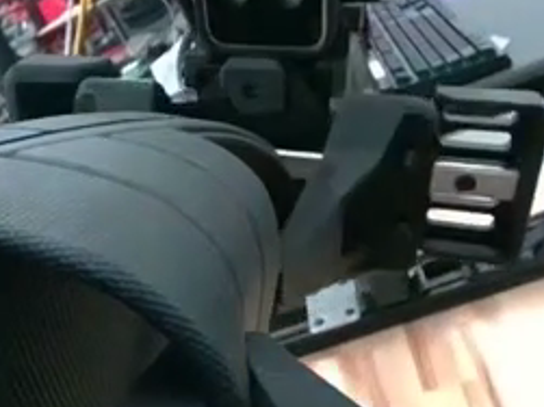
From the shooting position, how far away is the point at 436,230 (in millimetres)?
240

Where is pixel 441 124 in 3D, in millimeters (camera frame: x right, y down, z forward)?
(51, -24, 230)

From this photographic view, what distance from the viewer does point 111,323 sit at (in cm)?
14.0

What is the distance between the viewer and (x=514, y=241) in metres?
0.242

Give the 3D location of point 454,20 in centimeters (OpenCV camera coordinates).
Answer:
(25.2, -25.9, 107.1)

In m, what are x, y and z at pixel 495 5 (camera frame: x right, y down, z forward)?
(0.316, -0.286, 1.102)

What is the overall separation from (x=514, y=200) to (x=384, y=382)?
16.42 inches

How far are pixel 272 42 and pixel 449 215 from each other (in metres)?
0.083

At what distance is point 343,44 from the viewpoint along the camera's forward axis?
251mm

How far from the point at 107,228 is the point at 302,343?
0.622 meters

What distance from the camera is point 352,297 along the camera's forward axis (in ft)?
2.311

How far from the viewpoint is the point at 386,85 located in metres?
0.955

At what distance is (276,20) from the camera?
0.242 metres

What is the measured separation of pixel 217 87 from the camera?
9.91 inches

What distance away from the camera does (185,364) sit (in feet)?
0.294

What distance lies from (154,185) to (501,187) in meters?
0.152

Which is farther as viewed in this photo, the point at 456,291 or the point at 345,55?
the point at 456,291

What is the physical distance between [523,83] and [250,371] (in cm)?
87.7

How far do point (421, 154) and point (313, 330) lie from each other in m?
0.487
